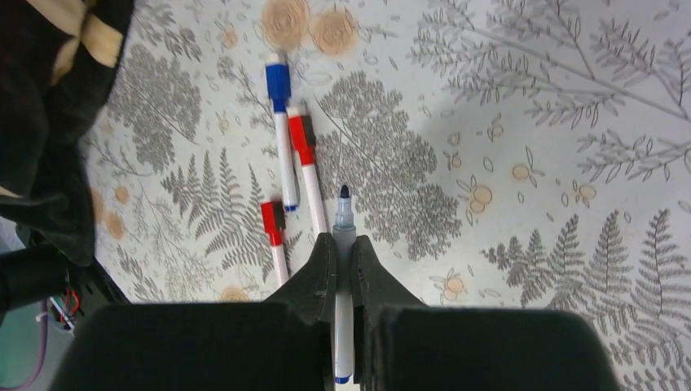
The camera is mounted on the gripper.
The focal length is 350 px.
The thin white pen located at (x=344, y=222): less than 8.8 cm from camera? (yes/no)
No

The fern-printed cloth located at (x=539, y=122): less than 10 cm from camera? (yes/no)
No

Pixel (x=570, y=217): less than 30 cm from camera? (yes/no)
Yes

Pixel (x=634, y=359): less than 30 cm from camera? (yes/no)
Yes

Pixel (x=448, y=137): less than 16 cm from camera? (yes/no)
No

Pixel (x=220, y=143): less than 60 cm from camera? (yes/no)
Yes

